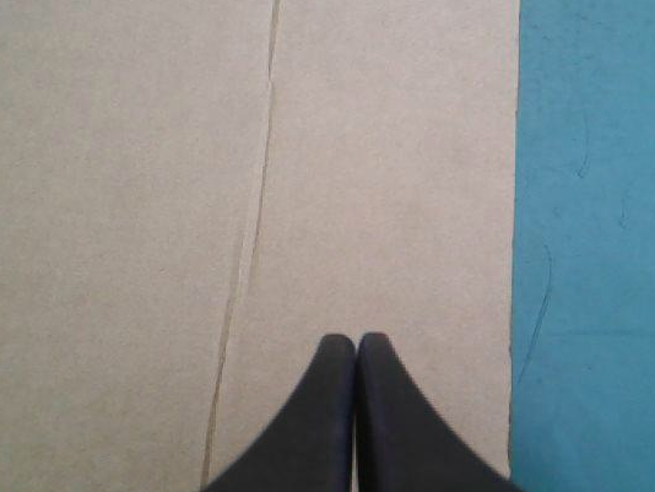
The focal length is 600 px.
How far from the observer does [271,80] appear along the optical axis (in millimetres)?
245

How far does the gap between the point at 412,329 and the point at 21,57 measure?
0.200 metres

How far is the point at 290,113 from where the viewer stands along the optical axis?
0.790ft

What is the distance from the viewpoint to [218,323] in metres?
0.222

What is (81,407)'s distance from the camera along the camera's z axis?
0.219m

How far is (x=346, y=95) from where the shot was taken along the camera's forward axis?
24.0 centimetres

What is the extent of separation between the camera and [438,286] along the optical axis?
0.714ft

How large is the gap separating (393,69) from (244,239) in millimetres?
91

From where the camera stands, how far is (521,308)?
21.5cm

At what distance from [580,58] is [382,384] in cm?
19.2

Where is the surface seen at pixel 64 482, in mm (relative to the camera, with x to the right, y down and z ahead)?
(-89, 80, 213)

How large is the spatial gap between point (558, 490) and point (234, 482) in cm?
16.2

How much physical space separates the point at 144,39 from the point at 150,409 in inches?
5.88

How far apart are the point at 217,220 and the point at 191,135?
0.125ft

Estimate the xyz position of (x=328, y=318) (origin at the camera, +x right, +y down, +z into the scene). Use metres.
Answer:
(0.000, 0.026, 0.218)

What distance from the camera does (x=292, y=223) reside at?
0.229 m

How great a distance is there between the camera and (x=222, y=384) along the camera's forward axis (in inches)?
8.51

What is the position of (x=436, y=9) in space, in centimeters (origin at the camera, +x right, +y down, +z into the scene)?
(4.5, -9.8, 24.6)
